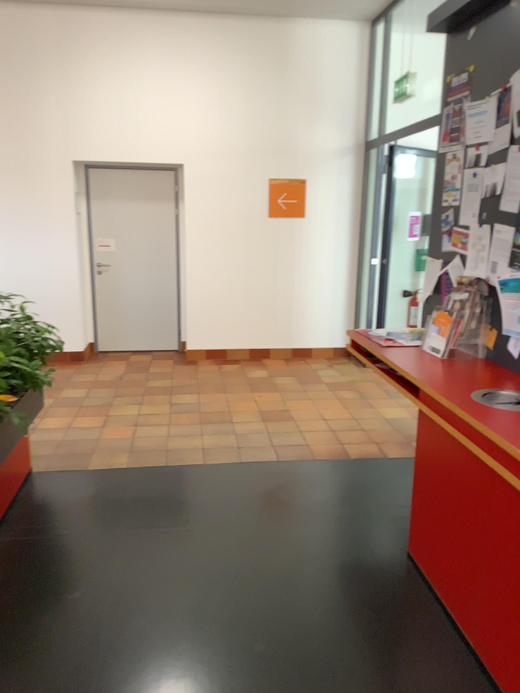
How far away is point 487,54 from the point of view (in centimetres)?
286

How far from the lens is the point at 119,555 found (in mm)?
2713

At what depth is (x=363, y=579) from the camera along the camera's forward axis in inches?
101

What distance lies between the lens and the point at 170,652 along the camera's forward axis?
2.13 meters

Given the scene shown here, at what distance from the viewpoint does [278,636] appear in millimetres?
2219

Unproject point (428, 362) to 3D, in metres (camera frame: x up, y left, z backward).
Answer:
(-0.12, -0.84, -2.85)

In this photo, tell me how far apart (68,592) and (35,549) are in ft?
1.31

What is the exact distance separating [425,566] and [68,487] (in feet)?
6.65

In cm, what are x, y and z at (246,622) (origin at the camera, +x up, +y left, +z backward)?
(-113, 5, -228)

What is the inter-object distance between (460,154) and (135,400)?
10.4 feet

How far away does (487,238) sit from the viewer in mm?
2953

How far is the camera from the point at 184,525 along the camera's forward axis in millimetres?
2982

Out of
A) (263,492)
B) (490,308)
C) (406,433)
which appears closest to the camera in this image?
(490,308)

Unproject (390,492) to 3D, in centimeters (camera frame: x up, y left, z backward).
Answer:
(-90, -77, -336)

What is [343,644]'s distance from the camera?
219cm

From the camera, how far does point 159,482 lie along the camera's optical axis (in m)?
3.46

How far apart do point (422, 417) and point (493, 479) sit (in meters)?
0.67

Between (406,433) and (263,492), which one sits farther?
(406,433)

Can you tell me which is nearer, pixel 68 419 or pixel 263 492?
pixel 263 492

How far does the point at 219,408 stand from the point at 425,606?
104 inches

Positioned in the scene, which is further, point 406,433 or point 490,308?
point 406,433

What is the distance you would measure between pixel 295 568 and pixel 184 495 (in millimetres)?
910

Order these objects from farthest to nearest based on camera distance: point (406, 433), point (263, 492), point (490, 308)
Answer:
1. point (406, 433)
2. point (263, 492)
3. point (490, 308)
